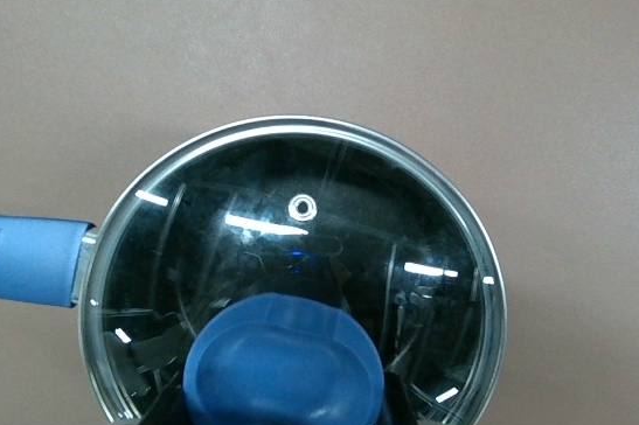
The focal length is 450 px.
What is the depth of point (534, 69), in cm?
25.5
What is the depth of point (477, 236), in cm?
17.7
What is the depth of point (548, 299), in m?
0.273
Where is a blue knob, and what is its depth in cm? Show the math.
Pixel: (286, 374)
Opposite edges: (186, 363), (381, 405)
Span in pixels = √((381 − 186)² + (405 − 363)²) = 199 px
Real span ≈ 5.9 cm
Distance from the camera = focal length × real span / span in pixels = 450 × 5.9 / 199 = 13.3 cm
